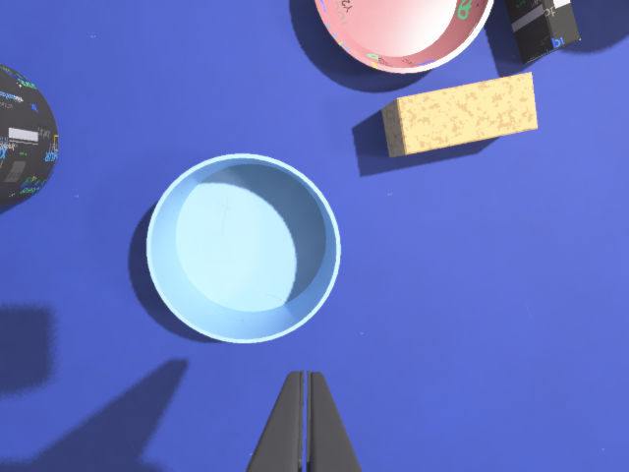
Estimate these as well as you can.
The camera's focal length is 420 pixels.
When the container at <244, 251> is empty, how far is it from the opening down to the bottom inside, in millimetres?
36
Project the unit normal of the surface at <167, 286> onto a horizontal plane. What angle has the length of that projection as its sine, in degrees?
89
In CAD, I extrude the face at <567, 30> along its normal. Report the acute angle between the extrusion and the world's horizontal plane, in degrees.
90
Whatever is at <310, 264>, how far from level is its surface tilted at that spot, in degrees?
0
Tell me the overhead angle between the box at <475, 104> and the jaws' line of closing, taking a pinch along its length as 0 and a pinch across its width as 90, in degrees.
12
